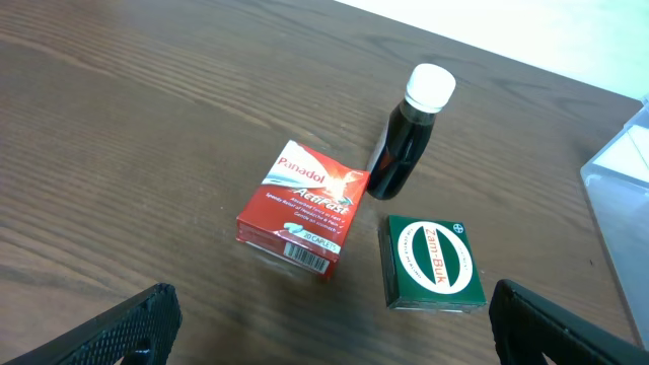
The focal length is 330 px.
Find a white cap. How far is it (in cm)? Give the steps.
Position in the image: (431, 82)
Edge pixels: (418, 109), (440, 67)
Span in pixels = sqrt((440 - 418)^2 + (109 - 67)^2) = 47 px
Real span: about 3.4 cm
Distance from the camera = focal length * real span / span in pixels = 330 * 3.4 / 47 = 23.9 cm
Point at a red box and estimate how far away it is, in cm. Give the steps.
Position in the image: (296, 217)
Edge pixels: (258, 188), (349, 226)
Span in pixels = sqrt((349 - 258)^2 + (226 - 188)^2) = 99 px
Real span: about 6.9 cm
Distance from the camera = focal length * real span / span in pixels = 330 * 6.9 / 99 = 23.0 cm
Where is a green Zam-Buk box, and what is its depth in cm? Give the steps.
Position in the image: (431, 280)
Edge pixels: (383, 261), (476, 266)
Span in pixels = sqrt((476 - 383)^2 + (266 - 261)^2) = 93 px
Real span: about 6.6 cm
Distance from the camera = focal length * real span / span in pixels = 330 * 6.6 / 93 = 23.4 cm
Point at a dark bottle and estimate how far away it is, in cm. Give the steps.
Position in the image: (404, 138)
Edge pixels: (375, 197), (439, 67)
Span in pixels = sqrt((439 - 375)^2 + (197 - 67)^2) = 145 px
Real span: about 11.4 cm
Distance from the camera = focal length * real span / span in pixels = 330 * 11.4 / 145 = 25.9 cm
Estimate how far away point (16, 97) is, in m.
0.275
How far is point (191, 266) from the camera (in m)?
0.218
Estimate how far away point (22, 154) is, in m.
0.243
